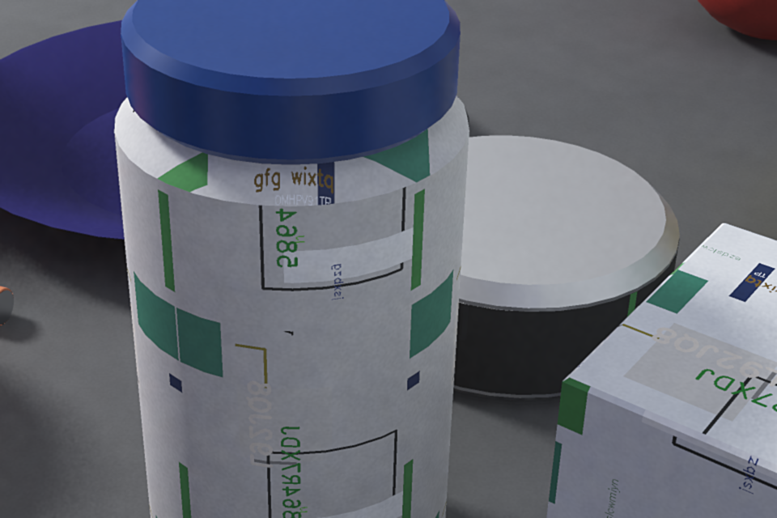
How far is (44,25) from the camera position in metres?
0.54

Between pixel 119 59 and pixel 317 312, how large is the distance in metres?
0.28

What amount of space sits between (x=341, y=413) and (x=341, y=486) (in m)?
0.02

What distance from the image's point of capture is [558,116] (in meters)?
0.48

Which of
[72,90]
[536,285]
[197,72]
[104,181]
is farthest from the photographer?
[72,90]

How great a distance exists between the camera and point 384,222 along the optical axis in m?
0.22

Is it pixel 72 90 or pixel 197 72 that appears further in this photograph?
pixel 72 90

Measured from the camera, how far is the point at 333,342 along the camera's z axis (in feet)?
0.76

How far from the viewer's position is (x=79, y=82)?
1.543ft

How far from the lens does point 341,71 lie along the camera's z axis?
8.37 inches

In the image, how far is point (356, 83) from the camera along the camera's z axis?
21.2 centimetres

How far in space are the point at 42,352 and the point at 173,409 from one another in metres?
0.12

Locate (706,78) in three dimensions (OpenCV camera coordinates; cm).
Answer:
(11.8, -6.7, 51.1)

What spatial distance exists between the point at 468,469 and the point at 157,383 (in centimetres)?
9.9

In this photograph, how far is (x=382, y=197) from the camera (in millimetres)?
221

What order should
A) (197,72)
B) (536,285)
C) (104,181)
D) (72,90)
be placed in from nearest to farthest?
(197,72), (536,285), (104,181), (72,90)

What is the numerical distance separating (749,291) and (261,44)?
9.8 cm

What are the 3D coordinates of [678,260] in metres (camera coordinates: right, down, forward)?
(0.085, 0.000, 0.404)

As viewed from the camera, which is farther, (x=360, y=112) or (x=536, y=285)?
(x=536, y=285)

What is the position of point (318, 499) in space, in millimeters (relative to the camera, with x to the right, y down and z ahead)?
(-13, 44, 251)

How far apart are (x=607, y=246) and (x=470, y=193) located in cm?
4.1

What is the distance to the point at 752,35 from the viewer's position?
533 millimetres
